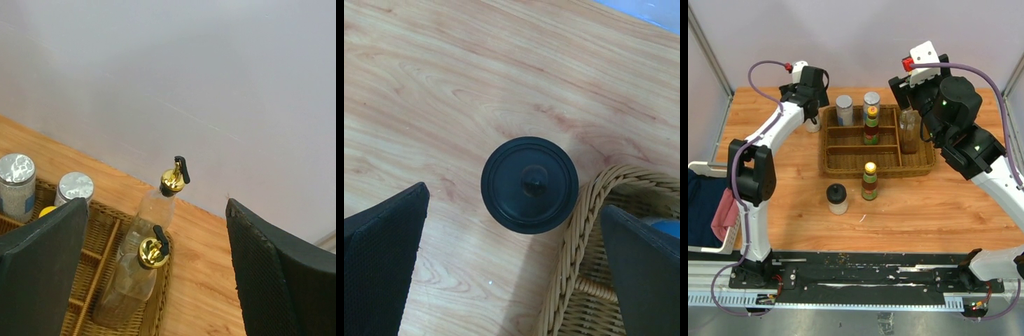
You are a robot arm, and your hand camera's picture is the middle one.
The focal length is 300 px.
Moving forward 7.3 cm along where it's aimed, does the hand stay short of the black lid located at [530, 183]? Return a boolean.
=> false
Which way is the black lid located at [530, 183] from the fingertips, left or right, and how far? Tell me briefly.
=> Looks like 1.0 cm to the right.
